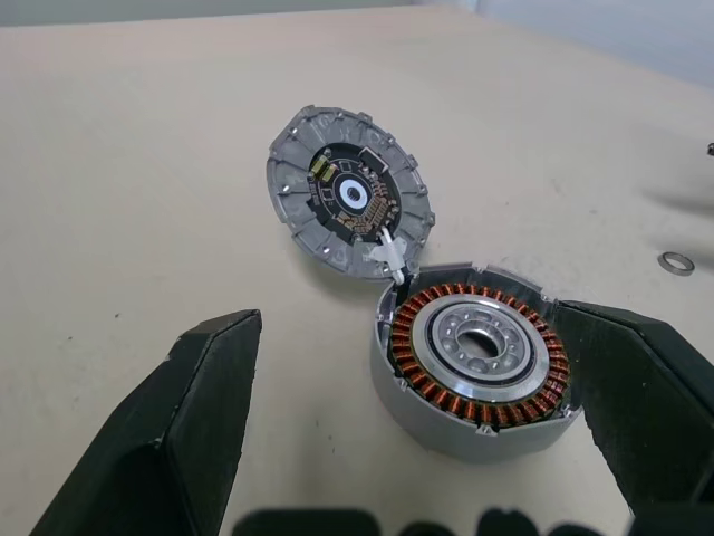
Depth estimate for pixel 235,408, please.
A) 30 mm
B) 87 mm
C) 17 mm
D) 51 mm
B)
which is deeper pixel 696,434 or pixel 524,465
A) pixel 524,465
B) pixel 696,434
A)
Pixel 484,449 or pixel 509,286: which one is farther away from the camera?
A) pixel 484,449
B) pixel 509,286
B)
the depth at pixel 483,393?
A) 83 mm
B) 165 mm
B)
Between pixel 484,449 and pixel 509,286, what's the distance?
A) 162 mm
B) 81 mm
B)
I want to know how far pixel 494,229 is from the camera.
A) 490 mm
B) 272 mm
B)
